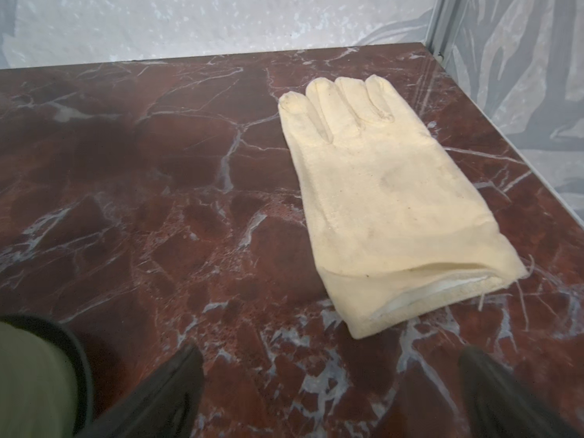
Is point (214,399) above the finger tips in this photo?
No

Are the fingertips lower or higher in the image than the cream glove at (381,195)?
Lower

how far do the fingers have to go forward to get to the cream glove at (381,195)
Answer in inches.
5.2 inches

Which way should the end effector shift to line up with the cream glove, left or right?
Right

